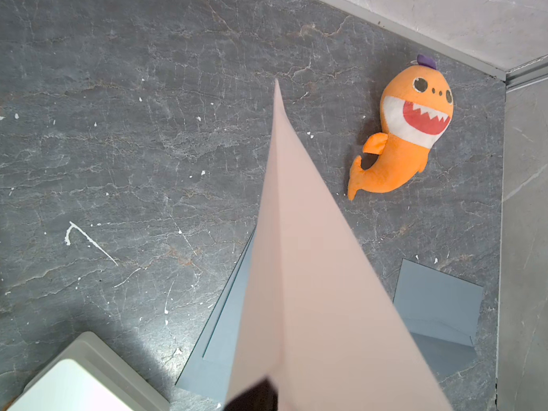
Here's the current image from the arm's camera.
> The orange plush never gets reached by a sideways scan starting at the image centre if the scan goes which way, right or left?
left
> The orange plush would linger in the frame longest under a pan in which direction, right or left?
right
